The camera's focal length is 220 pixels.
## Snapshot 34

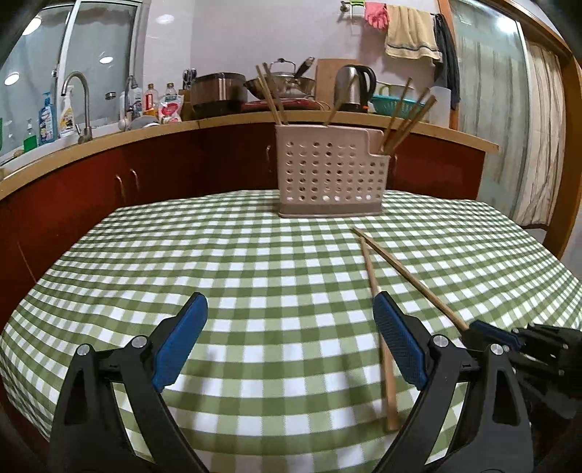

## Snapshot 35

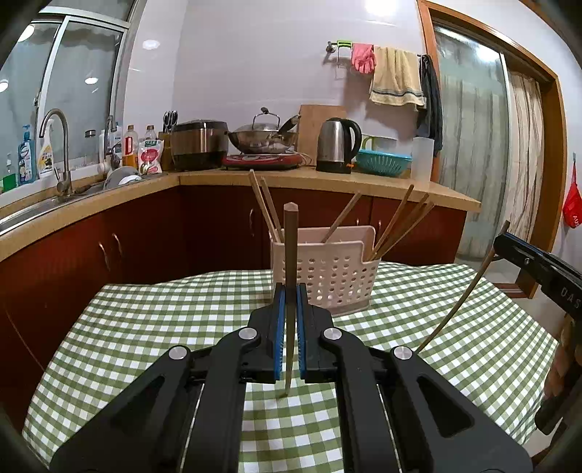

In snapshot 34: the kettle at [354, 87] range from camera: 73.5 cm
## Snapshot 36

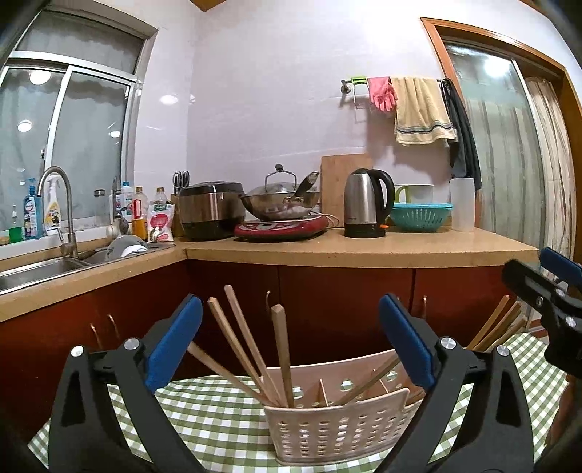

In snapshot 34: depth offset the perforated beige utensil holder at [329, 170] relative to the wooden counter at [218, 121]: -43.4 cm
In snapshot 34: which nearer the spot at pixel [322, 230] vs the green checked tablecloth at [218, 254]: The green checked tablecloth at [218, 254]
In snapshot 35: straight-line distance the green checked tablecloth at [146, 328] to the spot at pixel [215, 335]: 13.3 cm
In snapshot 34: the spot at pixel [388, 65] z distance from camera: 88.1 cm
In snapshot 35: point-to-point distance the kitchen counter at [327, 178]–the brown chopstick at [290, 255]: 63.6 cm
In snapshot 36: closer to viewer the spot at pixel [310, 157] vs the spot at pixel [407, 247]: The spot at pixel [407, 247]
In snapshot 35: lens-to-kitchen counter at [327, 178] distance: 69.6 cm
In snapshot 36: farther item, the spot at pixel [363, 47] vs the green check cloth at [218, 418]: The spot at pixel [363, 47]
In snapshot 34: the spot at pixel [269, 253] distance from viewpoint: 27.4 cm
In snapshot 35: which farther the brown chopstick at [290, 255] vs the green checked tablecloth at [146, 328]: The green checked tablecloth
